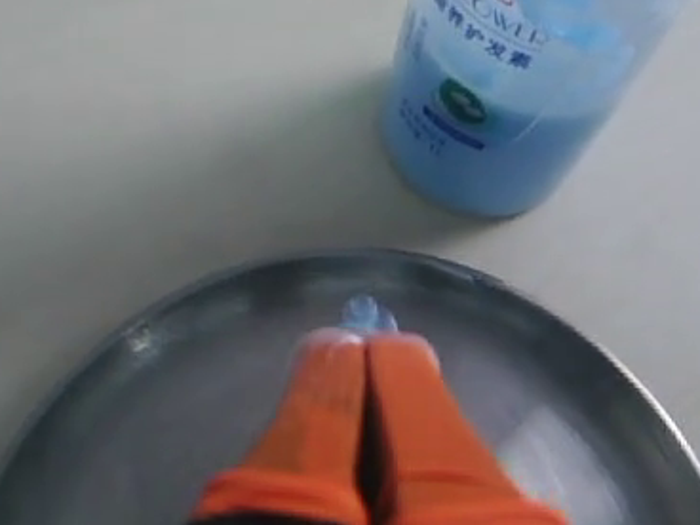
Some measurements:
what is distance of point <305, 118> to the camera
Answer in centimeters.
39.7 cm
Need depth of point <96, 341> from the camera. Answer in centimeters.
35.4 cm
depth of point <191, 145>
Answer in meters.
0.387 m
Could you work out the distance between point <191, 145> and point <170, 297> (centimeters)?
7.4 cm
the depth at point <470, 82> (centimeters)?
29.6 cm
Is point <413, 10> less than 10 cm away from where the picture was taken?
no
